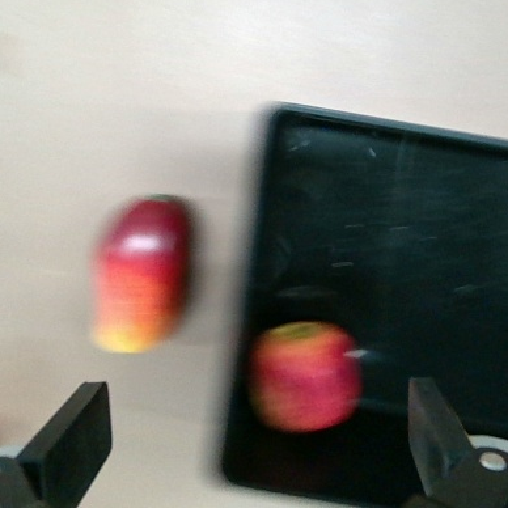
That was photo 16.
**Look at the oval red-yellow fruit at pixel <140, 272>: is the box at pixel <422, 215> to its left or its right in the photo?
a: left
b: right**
b

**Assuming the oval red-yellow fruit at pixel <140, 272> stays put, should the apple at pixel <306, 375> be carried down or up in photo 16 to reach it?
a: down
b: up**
b

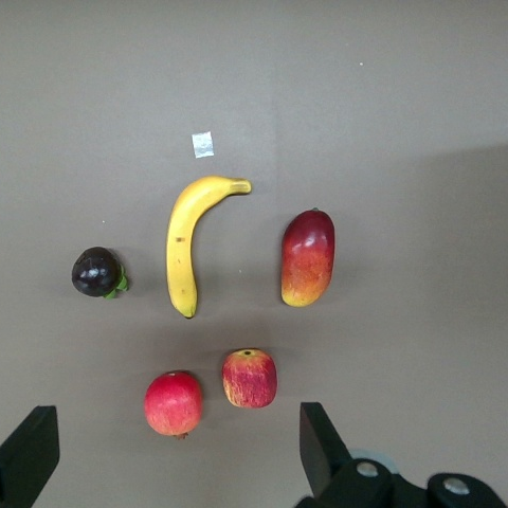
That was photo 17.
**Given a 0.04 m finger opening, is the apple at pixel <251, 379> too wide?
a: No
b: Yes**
b

